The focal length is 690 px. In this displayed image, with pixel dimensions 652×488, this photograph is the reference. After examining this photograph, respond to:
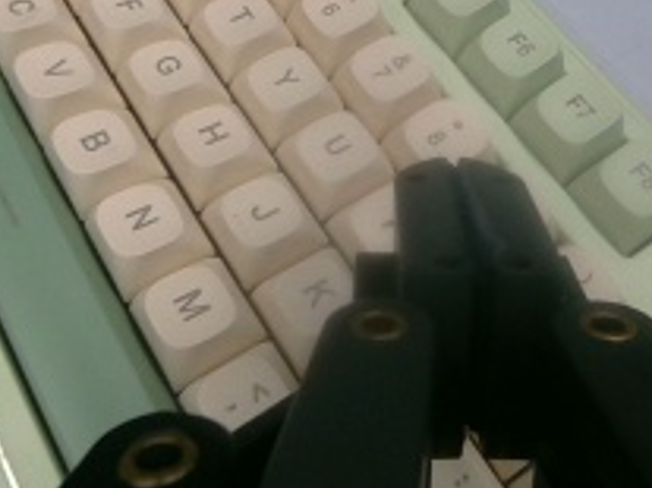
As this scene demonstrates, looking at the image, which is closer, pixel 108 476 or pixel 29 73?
pixel 108 476

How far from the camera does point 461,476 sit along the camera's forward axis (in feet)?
0.352

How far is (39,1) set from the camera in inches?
5.69

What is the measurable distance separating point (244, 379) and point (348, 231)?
0.105 feet

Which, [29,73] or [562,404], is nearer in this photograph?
[562,404]

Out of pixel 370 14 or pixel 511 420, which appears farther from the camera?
pixel 370 14

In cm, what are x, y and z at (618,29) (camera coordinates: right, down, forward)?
(9.0, -6.5, 19.7)

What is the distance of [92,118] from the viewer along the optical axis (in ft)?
0.435

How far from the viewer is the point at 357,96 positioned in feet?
0.451

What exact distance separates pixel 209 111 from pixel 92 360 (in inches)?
1.99

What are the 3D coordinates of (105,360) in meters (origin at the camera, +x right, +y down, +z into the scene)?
(-0.035, 0.018, 0.114)

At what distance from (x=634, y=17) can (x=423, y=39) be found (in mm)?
94

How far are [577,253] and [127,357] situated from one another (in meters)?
0.081

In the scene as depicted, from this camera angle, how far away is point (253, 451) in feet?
0.217

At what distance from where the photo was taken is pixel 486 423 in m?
0.081

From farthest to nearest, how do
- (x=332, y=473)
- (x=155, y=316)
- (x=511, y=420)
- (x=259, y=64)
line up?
(x=259, y=64), (x=155, y=316), (x=511, y=420), (x=332, y=473)

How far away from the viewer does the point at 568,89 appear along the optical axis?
0.134 m

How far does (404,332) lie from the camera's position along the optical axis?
0.073m

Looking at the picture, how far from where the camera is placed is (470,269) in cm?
8.1

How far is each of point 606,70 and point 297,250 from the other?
0.394 ft

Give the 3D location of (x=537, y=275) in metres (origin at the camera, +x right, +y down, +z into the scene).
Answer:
(0.024, 0.004, 0.078)

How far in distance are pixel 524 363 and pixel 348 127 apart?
0.228 ft

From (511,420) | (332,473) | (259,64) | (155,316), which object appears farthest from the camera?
(259,64)
